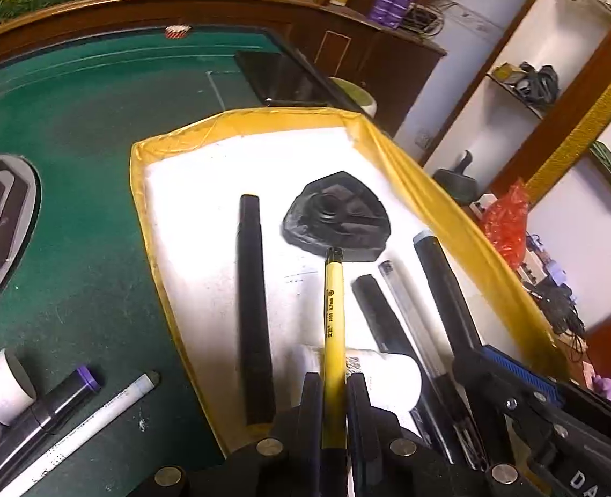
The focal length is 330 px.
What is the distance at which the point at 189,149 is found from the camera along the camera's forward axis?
0.680ft

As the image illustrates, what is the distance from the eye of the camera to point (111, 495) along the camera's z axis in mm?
96

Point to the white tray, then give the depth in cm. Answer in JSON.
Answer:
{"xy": [206, 183], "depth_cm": 20.9}

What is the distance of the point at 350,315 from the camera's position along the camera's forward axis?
187mm

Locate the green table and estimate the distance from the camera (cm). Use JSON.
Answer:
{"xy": [83, 183], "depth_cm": 19.9}

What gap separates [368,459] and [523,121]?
1312 mm

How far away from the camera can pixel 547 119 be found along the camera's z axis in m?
0.80

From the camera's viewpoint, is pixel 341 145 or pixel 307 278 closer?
pixel 307 278

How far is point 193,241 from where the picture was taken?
186mm

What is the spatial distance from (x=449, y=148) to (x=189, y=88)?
44.87 inches

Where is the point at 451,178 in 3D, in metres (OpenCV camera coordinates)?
(0.575, -0.296, 1.212)

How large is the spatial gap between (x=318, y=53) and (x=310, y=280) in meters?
1.30

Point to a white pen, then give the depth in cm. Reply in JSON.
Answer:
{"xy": [66, 451], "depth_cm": 9.9}

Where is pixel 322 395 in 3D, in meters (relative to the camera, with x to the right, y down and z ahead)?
(0.005, 0.049, 0.102)

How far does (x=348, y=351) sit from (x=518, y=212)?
2.950 ft

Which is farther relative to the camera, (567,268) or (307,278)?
(567,268)

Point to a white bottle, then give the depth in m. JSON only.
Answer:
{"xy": [383, 371], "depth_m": 0.138}

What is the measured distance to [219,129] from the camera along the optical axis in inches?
8.39

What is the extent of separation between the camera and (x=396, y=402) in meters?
0.13

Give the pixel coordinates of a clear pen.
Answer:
(410,322)

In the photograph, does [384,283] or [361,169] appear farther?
[361,169]

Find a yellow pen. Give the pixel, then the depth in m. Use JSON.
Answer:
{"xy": [333, 355], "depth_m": 0.123}

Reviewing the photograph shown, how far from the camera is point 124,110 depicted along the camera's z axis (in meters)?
0.26
